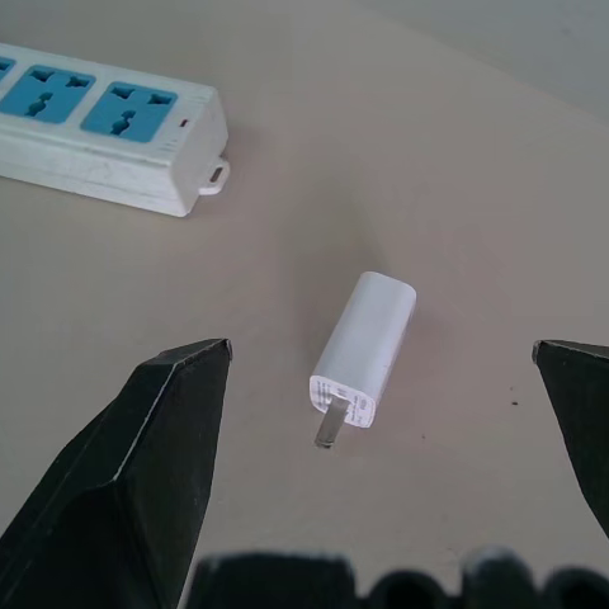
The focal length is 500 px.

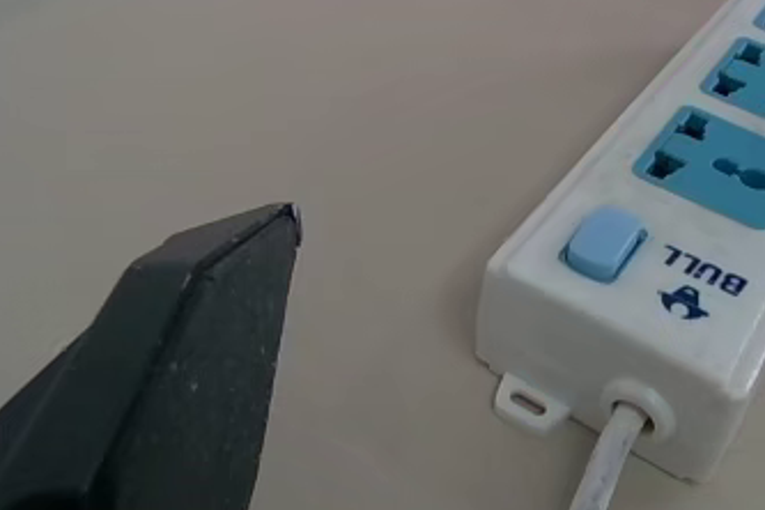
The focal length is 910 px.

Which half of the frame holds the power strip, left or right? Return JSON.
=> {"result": "right"}
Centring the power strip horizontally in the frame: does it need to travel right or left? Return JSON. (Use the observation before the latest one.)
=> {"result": "right"}
